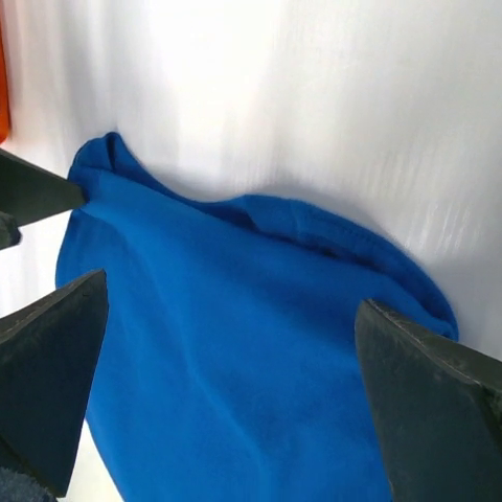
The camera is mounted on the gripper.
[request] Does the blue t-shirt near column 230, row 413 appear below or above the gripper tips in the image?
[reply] Below.
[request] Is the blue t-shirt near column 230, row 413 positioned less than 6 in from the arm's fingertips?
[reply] Yes.
